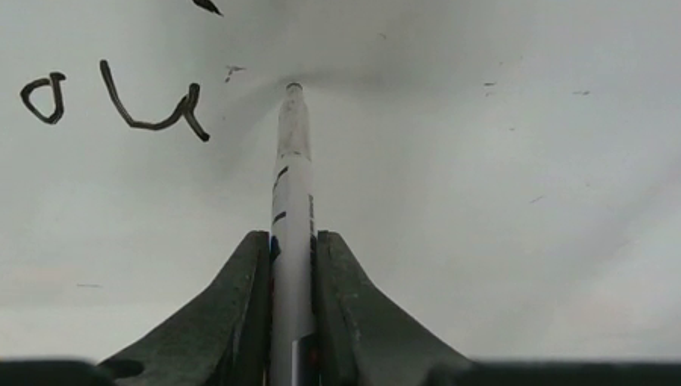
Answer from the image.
> At what distance from the camera does the grey marker at column 291, row 174 appear?
15.2 cm
> i need the depth for the spot at pixel column 289, row 301
11.8 cm
> Is the spot at pixel column 73, row 41 set back farther from the camera than the spot at pixel column 138, row 327?
no
> Find the depth of the spot at pixel column 189, row 65.
17.7 cm
